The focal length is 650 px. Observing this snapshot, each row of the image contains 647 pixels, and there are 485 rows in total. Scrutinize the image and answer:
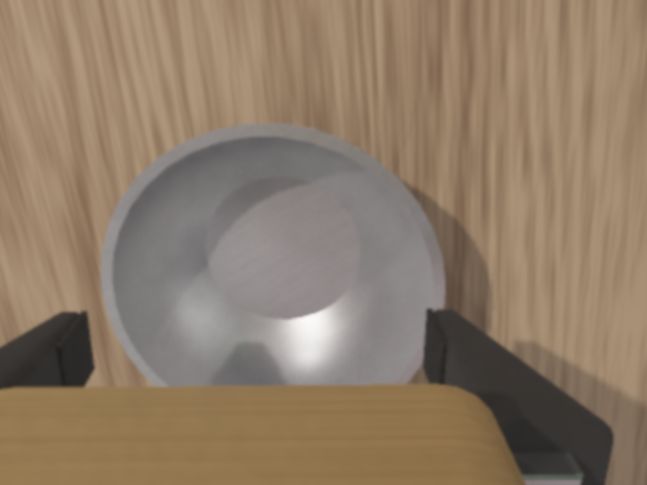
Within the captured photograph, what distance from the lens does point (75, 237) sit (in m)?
0.203

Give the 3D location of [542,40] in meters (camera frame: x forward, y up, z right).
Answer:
(0.176, 0.053, 0.058)

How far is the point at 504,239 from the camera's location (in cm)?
19.7

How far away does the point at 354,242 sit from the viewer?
0.195 m

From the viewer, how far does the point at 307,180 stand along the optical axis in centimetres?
18.8

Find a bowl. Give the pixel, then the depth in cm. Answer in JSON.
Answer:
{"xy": [270, 264], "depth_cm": 19.9}

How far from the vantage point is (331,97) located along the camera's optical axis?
7.23 inches

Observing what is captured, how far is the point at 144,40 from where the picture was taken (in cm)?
18.0

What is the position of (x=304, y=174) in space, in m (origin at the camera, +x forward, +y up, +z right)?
(0.186, 0.019, -0.006)

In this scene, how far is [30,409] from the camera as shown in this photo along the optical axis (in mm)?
77

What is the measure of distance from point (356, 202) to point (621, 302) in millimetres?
90

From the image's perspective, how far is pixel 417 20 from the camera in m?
0.175
